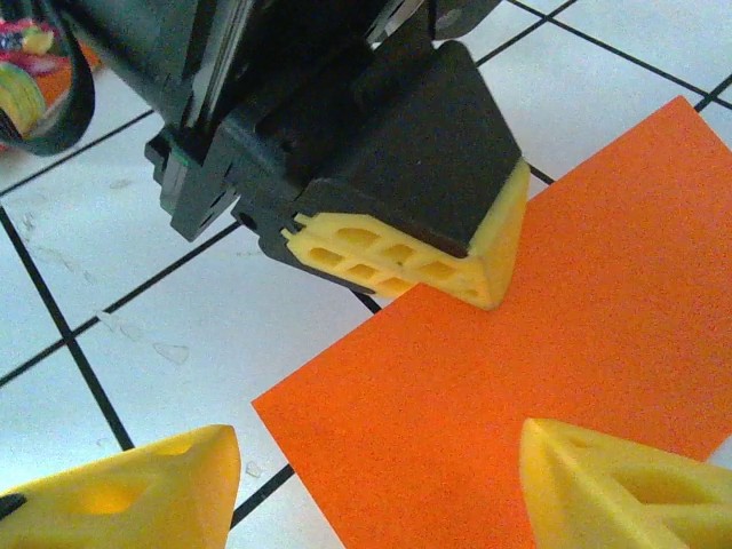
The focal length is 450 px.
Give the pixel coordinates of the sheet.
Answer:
(550,379)

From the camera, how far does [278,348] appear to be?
0.17 meters

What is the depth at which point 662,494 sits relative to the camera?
6.9 cm

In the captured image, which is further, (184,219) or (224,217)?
(224,217)

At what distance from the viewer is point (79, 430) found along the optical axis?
0.16 m

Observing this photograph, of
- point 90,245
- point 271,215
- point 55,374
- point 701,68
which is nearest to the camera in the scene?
point 271,215

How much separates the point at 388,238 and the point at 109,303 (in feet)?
0.47

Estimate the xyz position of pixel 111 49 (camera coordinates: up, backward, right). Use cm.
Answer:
(4.9, -9.5, -5.4)

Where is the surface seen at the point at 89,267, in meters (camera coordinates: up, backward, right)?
(0.005, -0.198, -0.122)

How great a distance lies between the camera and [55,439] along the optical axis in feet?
0.53

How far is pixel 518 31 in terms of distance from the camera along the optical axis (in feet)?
0.85

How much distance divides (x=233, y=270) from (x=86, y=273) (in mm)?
67

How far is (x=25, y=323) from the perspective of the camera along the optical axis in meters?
0.19

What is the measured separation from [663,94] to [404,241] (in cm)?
20.6

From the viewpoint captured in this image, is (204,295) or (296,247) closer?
(296,247)

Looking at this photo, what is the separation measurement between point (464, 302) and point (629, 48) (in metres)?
0.21

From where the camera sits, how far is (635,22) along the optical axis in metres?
0.26

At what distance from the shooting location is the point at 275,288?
186 mm
